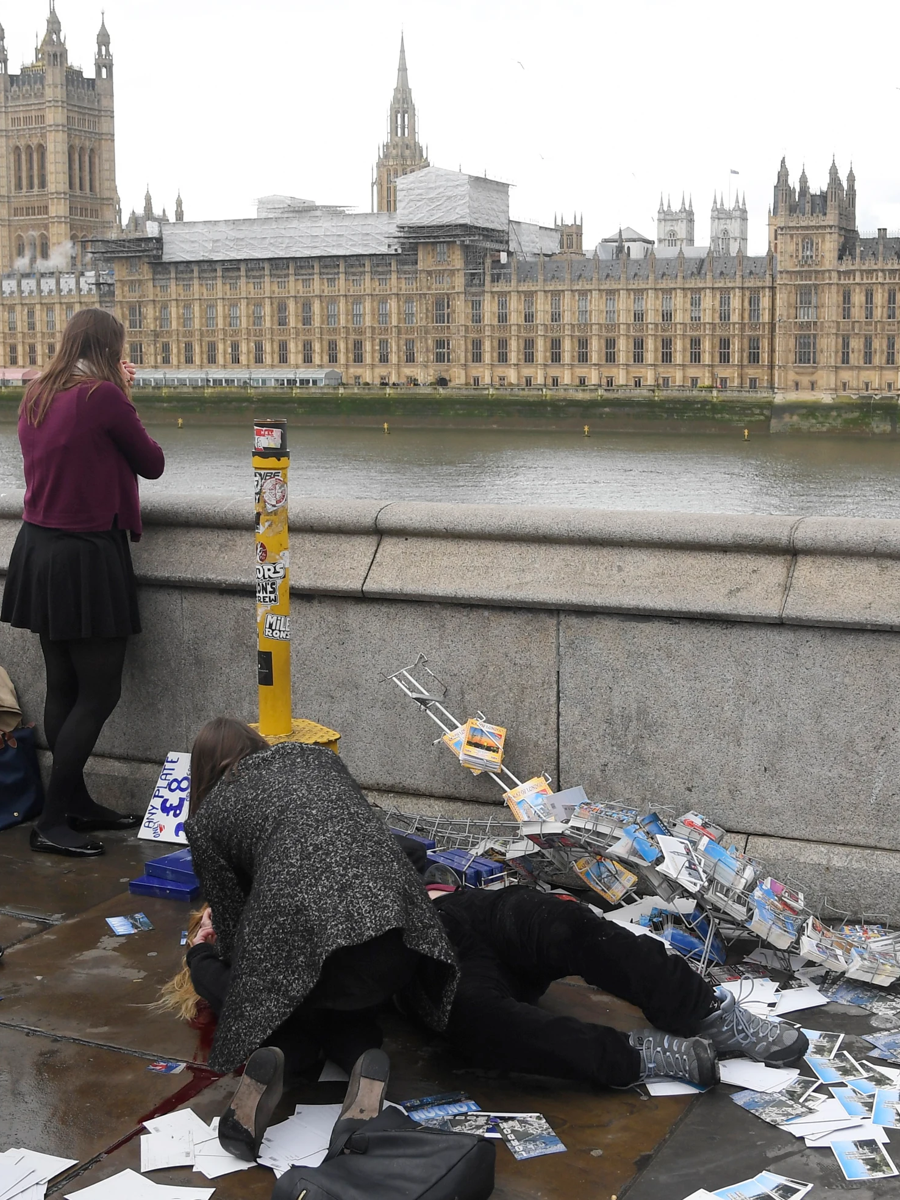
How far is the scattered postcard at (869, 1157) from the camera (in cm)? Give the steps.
Edge pixels: (830, 1146), (899, 1174)
True span ≈ 14.6 cm
Apparent span = √((899 − 830)² + (1174 − 1146)²) = 74 px
Focal length ≈ 1550 px
Depth = focal length × true span / apparent span = 1550 × 14.6 / 74 = 305.8 cm
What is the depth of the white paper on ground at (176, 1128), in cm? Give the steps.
Edge pixels: (144, 1122), (217, 1136)
True span ≈ 14.9 cm
Apparent span = √((217 − 144)² + (1136 − 1122)²) = 74 px
Depth = focal length × true span / apparent span = 1550 × 14.9 / 74 = 312.1 cm
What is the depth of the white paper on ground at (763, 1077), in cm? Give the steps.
Edge pixels: (718, 1063), (796, 1080)
True span ≈ 17.2 cm
Apparent span = √((796 − 718)² + (1080 − 1063)²) = 80 px
Depth = focal length × true span / apparent span = 1550 × 17.2 / 80 = 333.2 cm
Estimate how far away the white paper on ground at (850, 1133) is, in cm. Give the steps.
Edge pixels: (803, 1137), (885, 1132)
True span ≈ 16.3 cm
Apparent span = √((885 − 803)² + (1137 − 1132)²) = 82 px
Depth = focal length × true span / apparent span = 1550 × 16.3 / 82 = 308.1 cm
